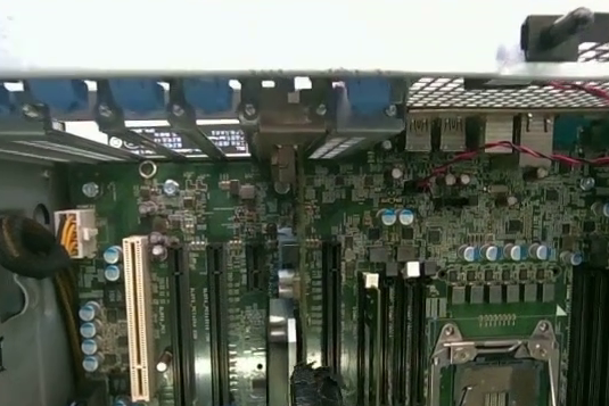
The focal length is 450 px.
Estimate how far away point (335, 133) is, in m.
0.138
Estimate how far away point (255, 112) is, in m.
0.128
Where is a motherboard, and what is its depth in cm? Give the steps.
Pixel: (409, 273)
Edges: (80, 287), (571, 297)
Size in pixels = √((571 − 80)² + (297 − 287)²) = 491 px
Real size ≈ 27.5 cm
Depth = focal length × real size ÷ size in pixels = 450 × 27.5 ÷ 491 = 25.2 cm
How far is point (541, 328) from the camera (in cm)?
25.6
